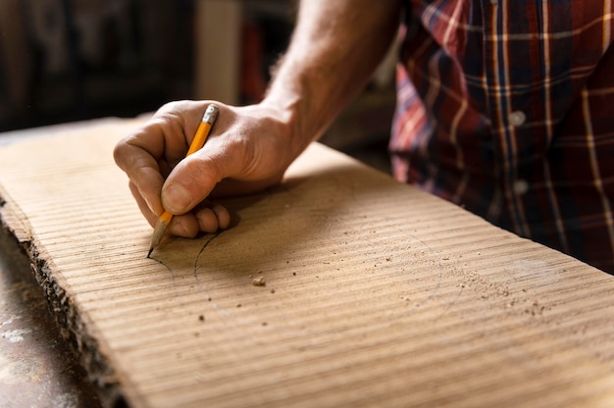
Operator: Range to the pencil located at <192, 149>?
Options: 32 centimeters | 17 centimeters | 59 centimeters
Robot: 59 centimeters
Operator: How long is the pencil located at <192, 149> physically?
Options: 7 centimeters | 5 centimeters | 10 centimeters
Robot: 10 centimeters
